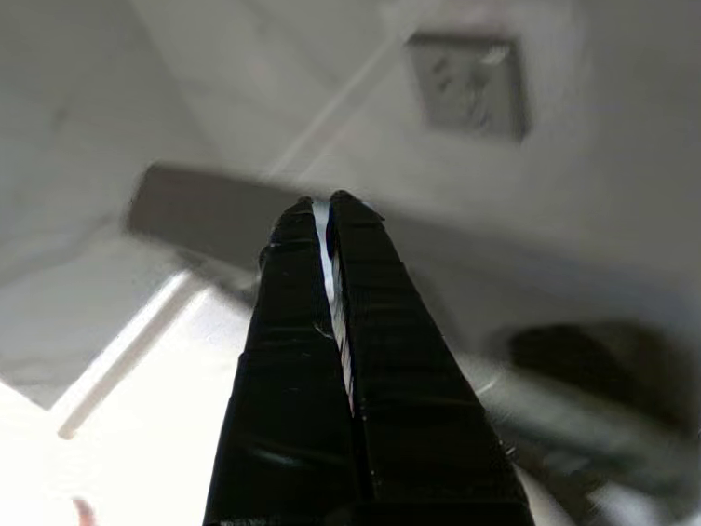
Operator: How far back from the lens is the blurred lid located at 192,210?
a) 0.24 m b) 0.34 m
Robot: a
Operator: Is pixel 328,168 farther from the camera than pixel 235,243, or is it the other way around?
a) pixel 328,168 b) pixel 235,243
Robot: a
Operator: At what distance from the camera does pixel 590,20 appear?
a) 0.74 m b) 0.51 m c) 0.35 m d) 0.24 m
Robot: c
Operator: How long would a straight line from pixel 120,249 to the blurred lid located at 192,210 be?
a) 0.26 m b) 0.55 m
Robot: b
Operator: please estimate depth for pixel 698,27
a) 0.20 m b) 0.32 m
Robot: b
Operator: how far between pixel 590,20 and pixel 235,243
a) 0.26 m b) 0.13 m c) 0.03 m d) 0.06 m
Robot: a
